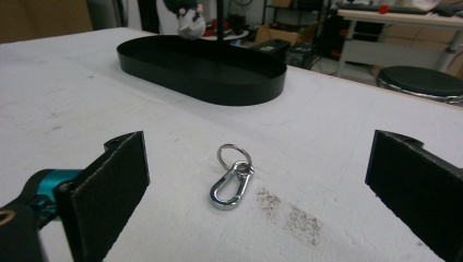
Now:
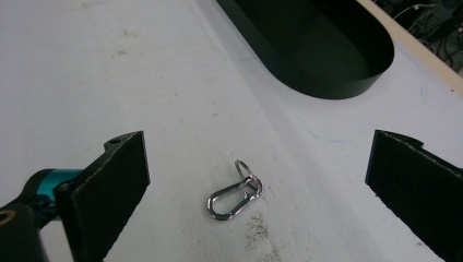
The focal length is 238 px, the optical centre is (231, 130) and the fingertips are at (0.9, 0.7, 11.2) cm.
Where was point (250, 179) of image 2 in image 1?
[237, 164]
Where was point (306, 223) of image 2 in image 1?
[302, 178]
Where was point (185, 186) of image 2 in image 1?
[179, 197]
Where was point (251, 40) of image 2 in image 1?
[180, 87]
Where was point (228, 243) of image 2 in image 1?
[251, 222]
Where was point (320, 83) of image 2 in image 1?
[249, 89]
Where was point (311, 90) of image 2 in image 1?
[246, 99]
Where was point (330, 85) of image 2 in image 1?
[257, 88]
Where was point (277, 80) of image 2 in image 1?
[216, 104]
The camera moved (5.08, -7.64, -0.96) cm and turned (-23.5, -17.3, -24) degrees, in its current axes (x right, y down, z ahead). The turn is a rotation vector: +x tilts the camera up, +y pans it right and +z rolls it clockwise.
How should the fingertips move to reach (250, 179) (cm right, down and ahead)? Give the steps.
Match in image 1: (237, 164)
Lens distortion: small
Without the rotation = (237, 164) rotated by (23.5, 17.3, 24) degrees = (317, 82)
Shift in y = 82 - 179 = -97 px
Pixels from centre = 82 - 130 = -48 px
Depth = (focal length × move down - pixels from centre × move ahead) / shift = (238 × (-7.64) - (-48) × (-0.96)) / (-97) = (-1818.32 - 46.08) / (-97) = -1864.4 / (-97) = 19.2 cm
Right of the camera = (x - centre x) × depth / focal length = (250 - 231) × 19.2 / 238 = 1.5 cm
Down from the camera = (y - centre y) × depth / focal length = (179 - 130) × 19.2 / 238 = 4.0 cm
From the fingertips = (right, down, depth) - fingertips = (1.5, 4.0, 19.2) - (0.9, 0.7, 11.2) = (0.6, 3.3, 8.0) cm
Between the fingers? no
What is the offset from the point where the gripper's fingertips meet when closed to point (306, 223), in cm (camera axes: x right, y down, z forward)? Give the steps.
Match in image 1: (302, 178)
Lens distortion: small
Without the rotation = (302, 178) rotated by (23.5, 17.3, 24) degrees = (377, 125)
Shift in y = 125 - 223 = -98 px
Pixels from centre = 125 - 130 = -5 px
Depth = (focal length × move down - pixels from centre × move ahead) / shift = (238 × (-7.64) - (-5) × (-0.96)) / (-98) = (-1818.32 - 4.8) / (-98) = -1823.12 / (-98) = 18.6 cm
Right of the camera = (x - centre x) × depth / focal length = (306 - 231) × 18.6 / 238 = 5.9 cm
Down from the camera = (y - centre y) × depth / focal length = (223 - 130) × 18.6 / 238 = 7.3 cm
From the fingertips = (right, down, depth) - fingertips = (5.9, 7.3, 18.6) - (0.9, 0.7, 11.2) = (5.0, 6.6, 7.4) cm
Between the fingers? no
